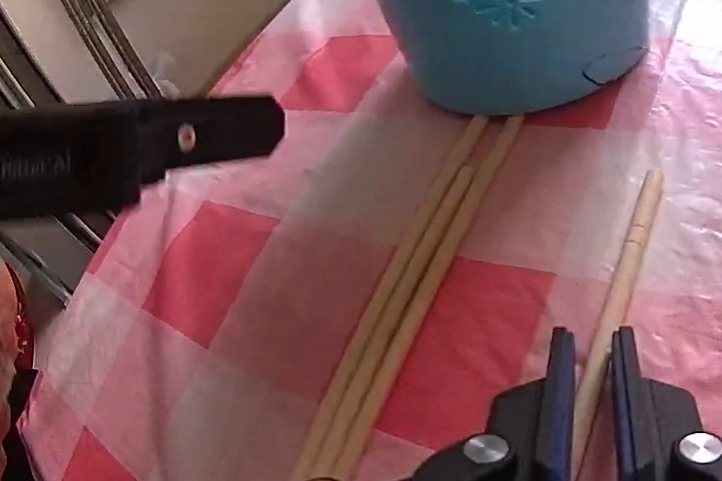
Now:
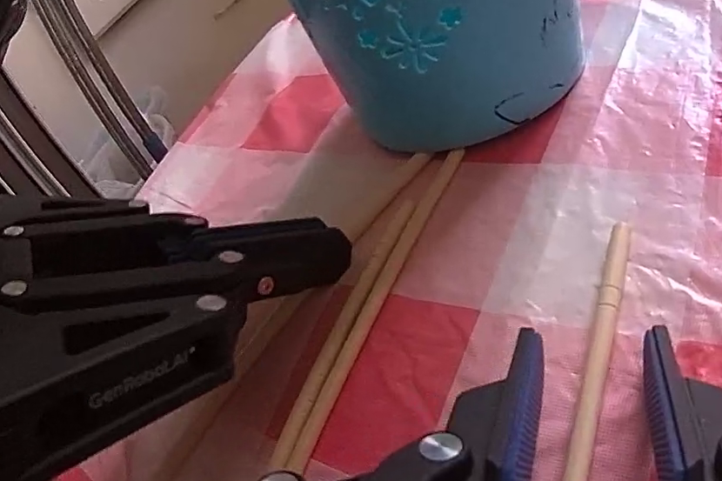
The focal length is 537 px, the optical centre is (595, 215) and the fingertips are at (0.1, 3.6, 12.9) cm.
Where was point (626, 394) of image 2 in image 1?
[711, 356]
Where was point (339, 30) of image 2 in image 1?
out of view
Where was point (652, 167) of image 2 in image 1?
[720, 137]
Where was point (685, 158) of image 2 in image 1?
out of view
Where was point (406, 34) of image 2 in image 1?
out of view
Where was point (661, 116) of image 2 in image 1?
out of view
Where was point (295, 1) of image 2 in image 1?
out of view
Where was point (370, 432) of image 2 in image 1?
[440, 400]
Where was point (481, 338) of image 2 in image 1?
[558, 302]
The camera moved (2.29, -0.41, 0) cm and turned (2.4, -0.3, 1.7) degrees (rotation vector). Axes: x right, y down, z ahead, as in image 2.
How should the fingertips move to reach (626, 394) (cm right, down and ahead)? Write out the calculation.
Same point in image 1: (711, 356)
Lens distortion: small
Corrected for the turn = (711, 356) rotated by (-2.4, 0.3, -1.7) degrees = (720, 377)
Shift in x = 720 - 626 = 94 px
Pixels from centre = 720 - 595 = 125 px
Depth = (focal length * move right - pixels from centre * move ahead) / shift = (537 * 2.29 - 125 * 0) / 94 = (1229.73 - 0) / 94 = 1229.73 / 94 = 13.1 cm
Right of the camera = (x - centre x) * depth / focal length = (626 - 595) * 13.1 / 537 = 0.8 cm
Down from the camera = (y - centre y) * depth / focal length = (394 - 215) * 13.1 / 537 = 4.4 cm
Offset = (right, down, depth) - fingertips = (0.8, 4.4, 13.1) - (0.1, 3.6, 12.9) = (0.7, 0.8, 0.2) cm
Between the fingers? yes
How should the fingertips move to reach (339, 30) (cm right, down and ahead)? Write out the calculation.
Same point in image 1: out of view, so can't triangulate
Depth by eye ~ 14.6 cm
Right of the camera ~ -7.9 cm
Down from the camera ~ -5.7 cm
Offset = (right, down, depth) - fingertips = (-7.9, -5.7, 14.6) - (0.1, 3.6, 12.9) = (-8.0, -9.3, 1.7) cm
Between the fingers? no
